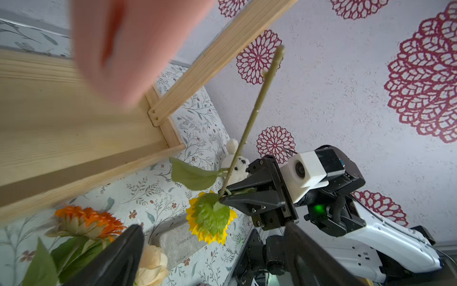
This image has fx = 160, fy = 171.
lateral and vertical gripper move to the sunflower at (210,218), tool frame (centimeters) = left: 1.0, down: 12.1
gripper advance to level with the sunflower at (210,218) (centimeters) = 10.7
